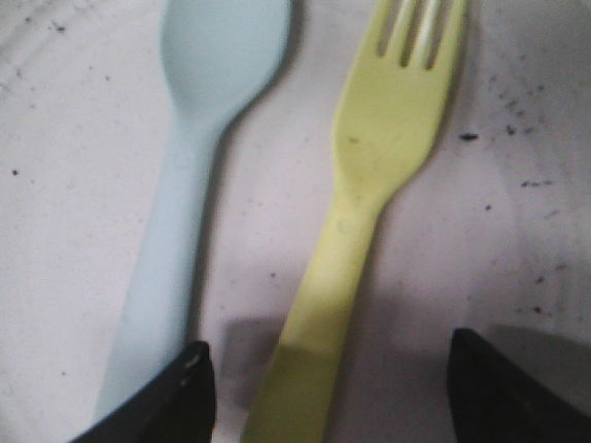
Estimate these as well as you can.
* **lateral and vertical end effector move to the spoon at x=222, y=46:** Left 28 mm, up 70 mm
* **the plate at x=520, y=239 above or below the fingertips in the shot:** Above
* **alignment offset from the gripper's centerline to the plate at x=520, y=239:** Right 43 mm, up 28 mm
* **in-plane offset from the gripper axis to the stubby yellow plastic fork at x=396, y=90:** Right 13 mm, up 61 mm
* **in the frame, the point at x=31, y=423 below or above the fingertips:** Below
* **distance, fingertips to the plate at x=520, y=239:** 53 mm
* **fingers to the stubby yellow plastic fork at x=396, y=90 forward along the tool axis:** 25 mm
